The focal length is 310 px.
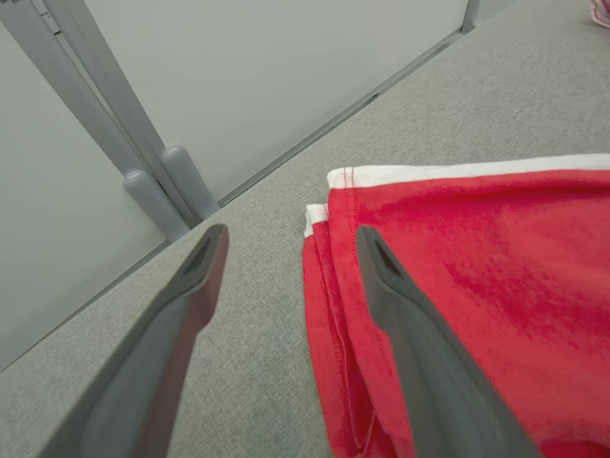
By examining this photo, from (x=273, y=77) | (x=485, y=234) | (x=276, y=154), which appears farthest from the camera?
(x=276, y=154)

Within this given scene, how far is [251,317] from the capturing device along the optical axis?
0.175 m

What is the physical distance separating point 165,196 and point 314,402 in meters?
0.419

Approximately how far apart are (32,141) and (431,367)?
1.421 ft

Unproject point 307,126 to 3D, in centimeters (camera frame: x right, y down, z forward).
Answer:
(0.5, -20.5, 61.6)

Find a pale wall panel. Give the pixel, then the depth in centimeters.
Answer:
(257,63), 45.6 centimeters

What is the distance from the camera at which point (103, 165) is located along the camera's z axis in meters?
0.386

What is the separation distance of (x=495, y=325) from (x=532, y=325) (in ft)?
0.057

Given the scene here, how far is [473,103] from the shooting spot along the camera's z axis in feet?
0.915

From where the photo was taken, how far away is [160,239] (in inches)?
20.59

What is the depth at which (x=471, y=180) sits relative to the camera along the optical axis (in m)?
0.210

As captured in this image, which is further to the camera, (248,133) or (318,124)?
(318,124)

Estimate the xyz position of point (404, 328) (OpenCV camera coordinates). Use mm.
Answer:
(23, 23, 75)

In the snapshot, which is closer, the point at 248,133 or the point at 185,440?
the point at 185,440

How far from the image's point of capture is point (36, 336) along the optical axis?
45.2 cm

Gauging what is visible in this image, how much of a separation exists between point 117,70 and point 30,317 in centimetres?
38.7

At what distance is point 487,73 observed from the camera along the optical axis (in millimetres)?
308

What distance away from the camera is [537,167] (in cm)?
21.5
